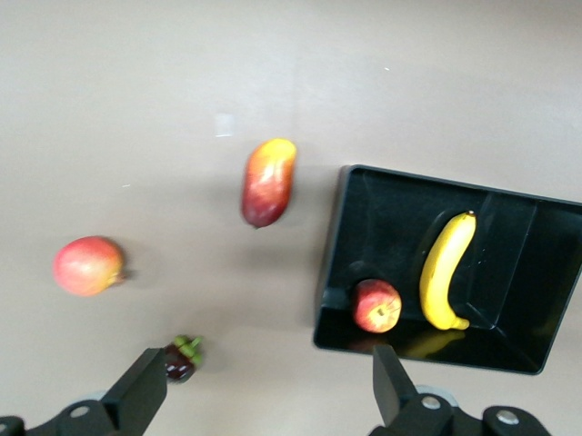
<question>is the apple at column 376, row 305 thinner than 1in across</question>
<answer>No</answer>
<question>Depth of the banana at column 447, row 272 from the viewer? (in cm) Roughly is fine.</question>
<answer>50cm</answer>
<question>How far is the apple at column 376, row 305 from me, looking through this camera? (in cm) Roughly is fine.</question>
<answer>49cm</answer>
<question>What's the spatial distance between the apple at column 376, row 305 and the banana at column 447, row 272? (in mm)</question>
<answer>116mm</answer>
